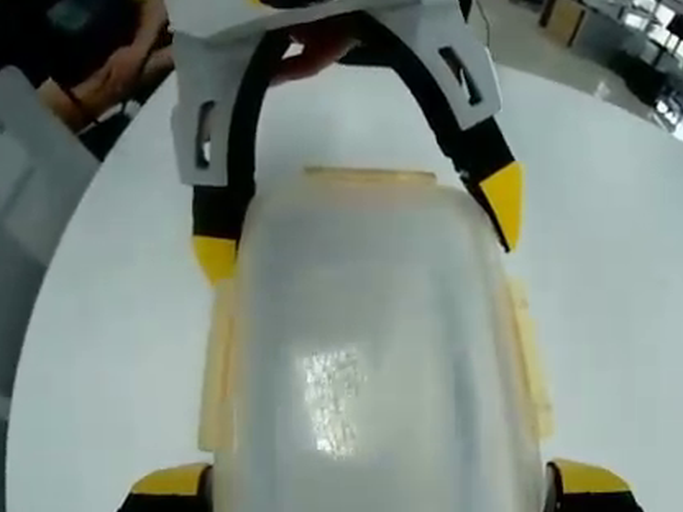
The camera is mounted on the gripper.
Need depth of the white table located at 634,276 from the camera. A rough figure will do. 22 centimetres.
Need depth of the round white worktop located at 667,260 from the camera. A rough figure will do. 24 centimetres.
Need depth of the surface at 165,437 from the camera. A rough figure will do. 15 centimetres.
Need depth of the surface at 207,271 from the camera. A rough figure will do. 16 centimetres.
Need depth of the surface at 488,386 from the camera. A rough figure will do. 11 centimetres.
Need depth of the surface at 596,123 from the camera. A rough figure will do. 39 centimetres.
